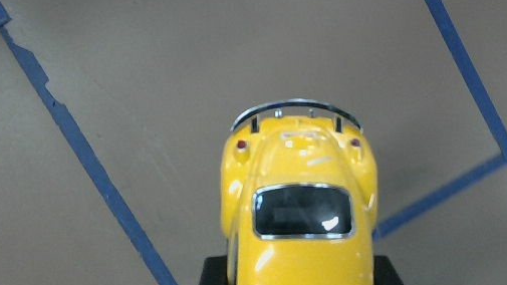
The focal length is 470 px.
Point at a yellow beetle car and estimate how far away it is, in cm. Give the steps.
Pixel: (300, 171)
Endpoints: (222, 227), (372, 227)
Apparent span = 372 − 222 = 150 px
True span ≈ 4.4 cm
Distance = focal length × true span ÷ apparent span = 470 × 4.4 ÷ 150 = 13.8 cm
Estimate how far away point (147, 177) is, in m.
0.290
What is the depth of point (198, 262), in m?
0.298
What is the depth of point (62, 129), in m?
0.283
